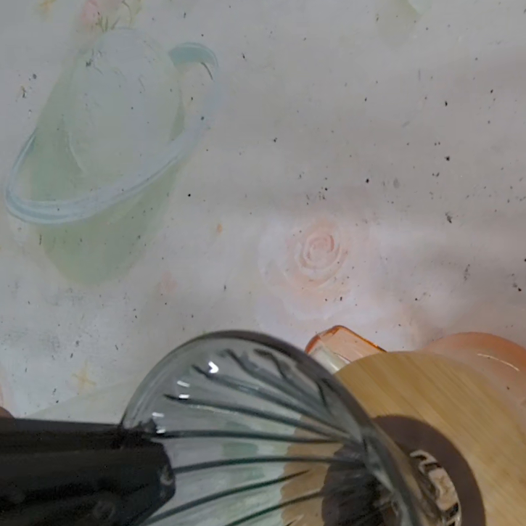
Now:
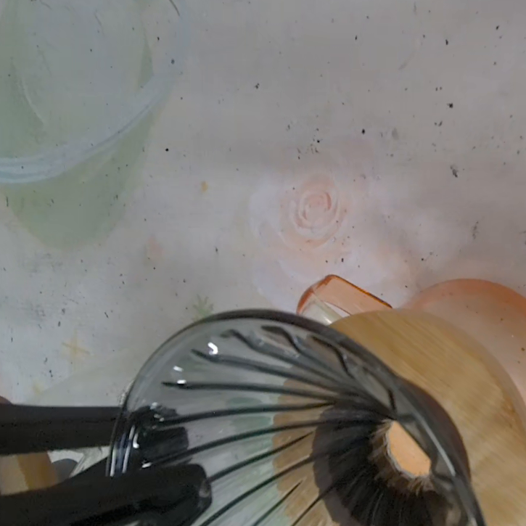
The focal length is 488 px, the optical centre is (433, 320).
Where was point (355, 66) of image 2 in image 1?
[363, 123]
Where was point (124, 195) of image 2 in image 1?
[146, 235]
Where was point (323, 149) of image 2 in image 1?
[330, 196]
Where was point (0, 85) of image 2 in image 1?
[49, 137]
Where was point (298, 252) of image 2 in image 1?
[300, 290]
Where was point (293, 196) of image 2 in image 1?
[299, 238]
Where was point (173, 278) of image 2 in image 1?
[182, 314]
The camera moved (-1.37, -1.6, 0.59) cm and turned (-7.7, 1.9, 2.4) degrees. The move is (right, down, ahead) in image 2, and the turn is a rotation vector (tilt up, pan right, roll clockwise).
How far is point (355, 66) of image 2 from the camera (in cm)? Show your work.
In image 1: (363, 123)
Lens distortion: small, but non-square pixels can throw off triangulation
Depth ≈ 26.7 cm
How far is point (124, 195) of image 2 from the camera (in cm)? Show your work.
In image 1: (146, 235)
Lens distortion: small, but non-square pixels can throw off triangulation
Depth ≈ 34.6 cm
